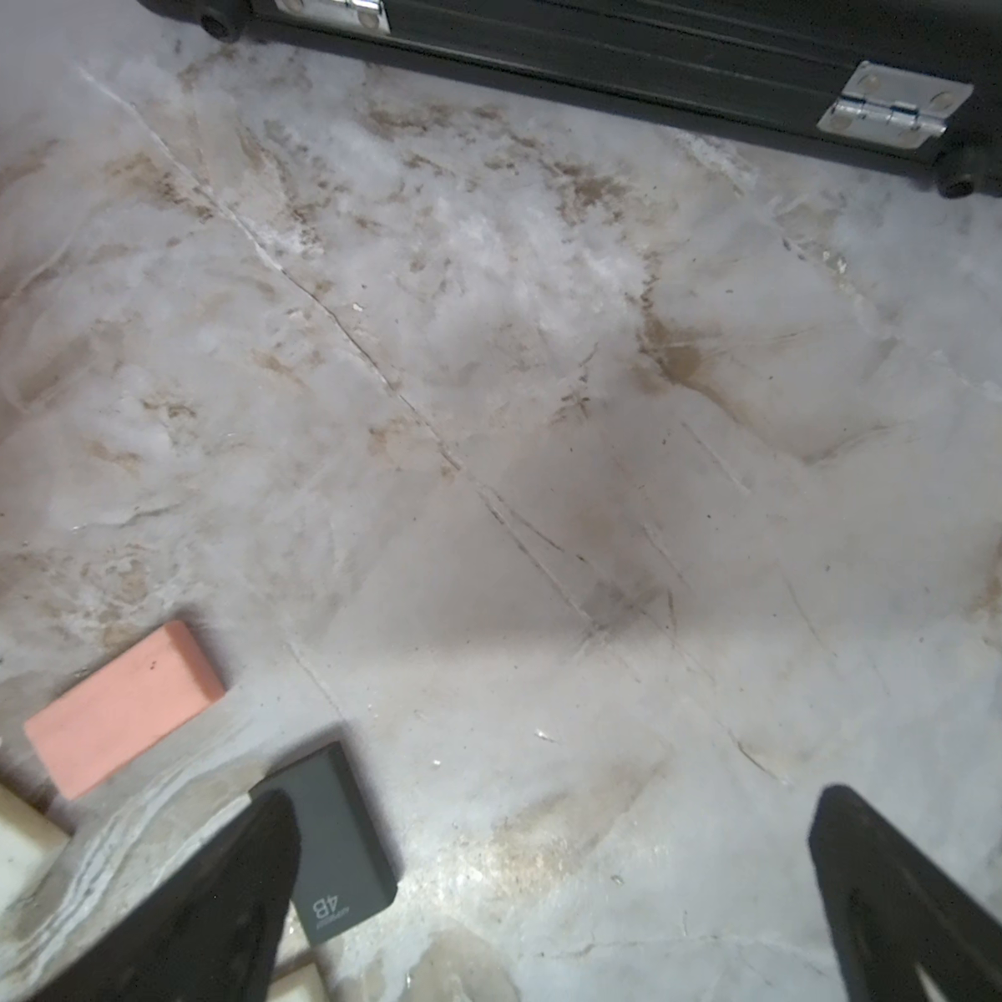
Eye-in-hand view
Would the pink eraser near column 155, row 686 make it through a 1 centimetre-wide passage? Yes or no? No.
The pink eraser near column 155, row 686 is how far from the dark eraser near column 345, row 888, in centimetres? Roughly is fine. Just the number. 7
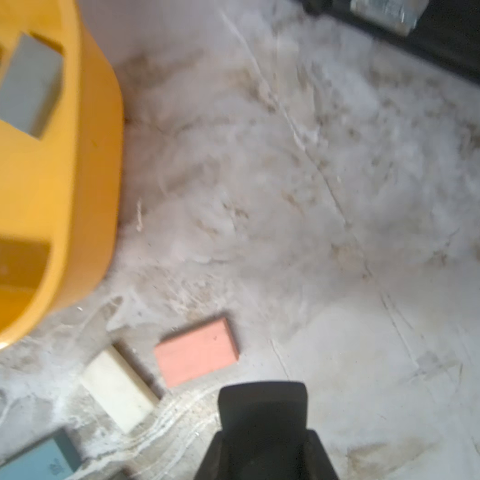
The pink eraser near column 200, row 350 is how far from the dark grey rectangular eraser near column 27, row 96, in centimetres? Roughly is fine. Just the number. 16
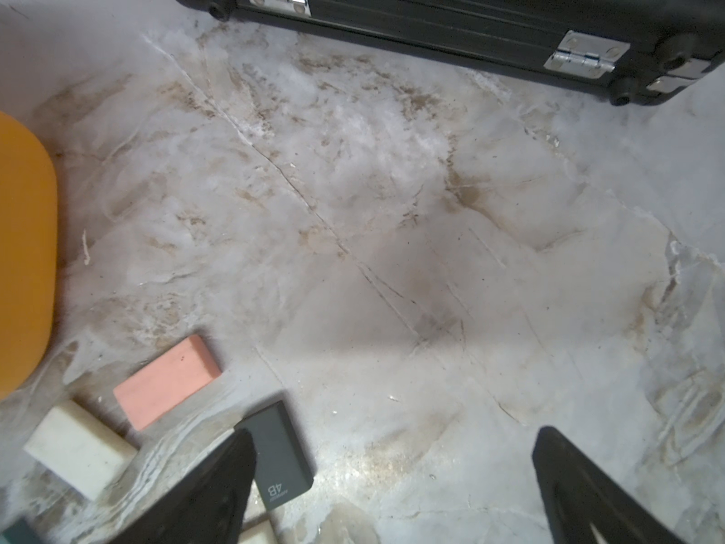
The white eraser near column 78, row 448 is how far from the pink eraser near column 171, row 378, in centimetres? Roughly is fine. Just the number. 5
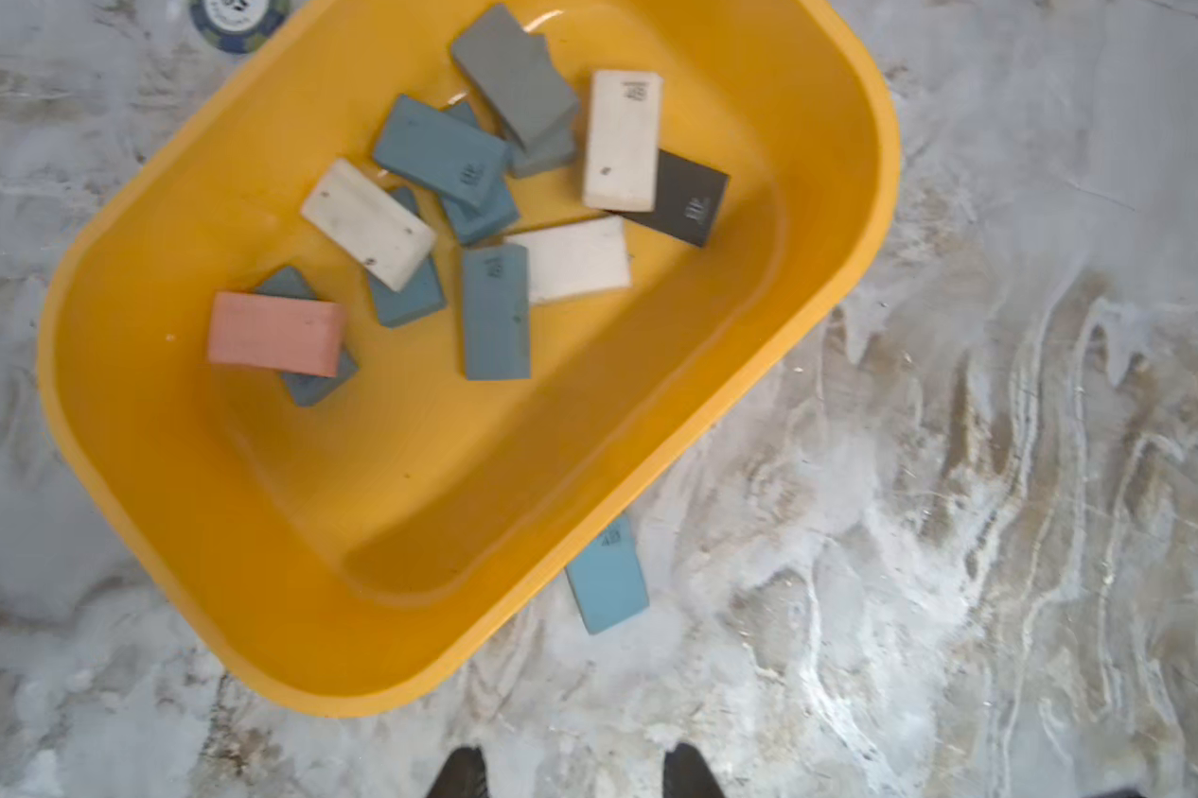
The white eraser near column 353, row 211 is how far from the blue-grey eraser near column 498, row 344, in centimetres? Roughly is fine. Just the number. 7
